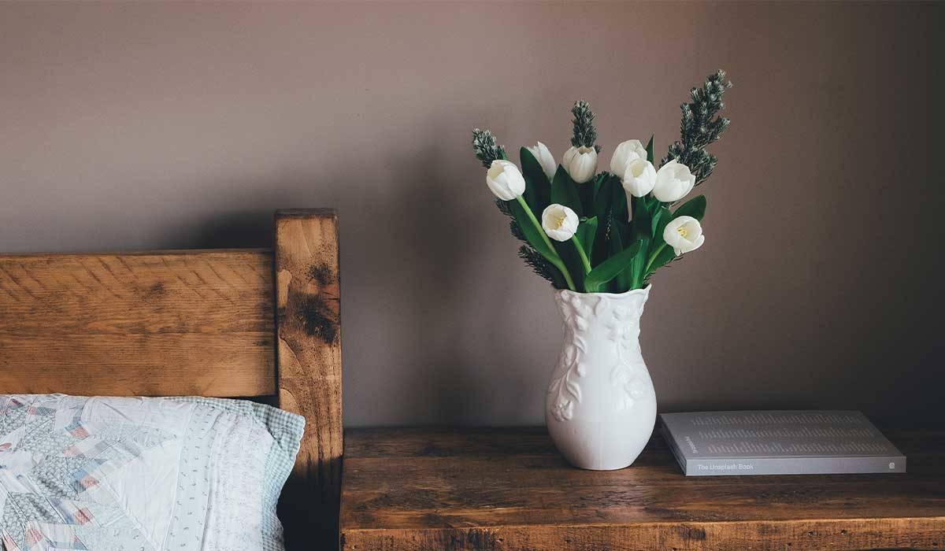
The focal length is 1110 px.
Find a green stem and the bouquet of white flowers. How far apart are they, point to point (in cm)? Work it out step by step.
Green stem: at (548, 244), depth ≈ 121.3 cm
Bouquet of white flowers: at (605, 202), depth ≈ 123.8 cm
Gap across the image ≈ 8.0 cm
Depth gap = 123.8 − 121.3 = 2.5 cm
Straight-line distance = √(gap across the image² + depth gap²) = √(8.0² + 2.5²) = 8.4 cm
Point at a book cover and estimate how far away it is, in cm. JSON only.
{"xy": [779, 442], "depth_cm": 129.2}
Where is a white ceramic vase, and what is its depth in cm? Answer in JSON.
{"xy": [601, 382], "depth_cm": 123.8}
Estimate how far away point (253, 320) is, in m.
1.30
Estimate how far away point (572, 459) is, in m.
1.27
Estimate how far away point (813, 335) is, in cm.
144.3
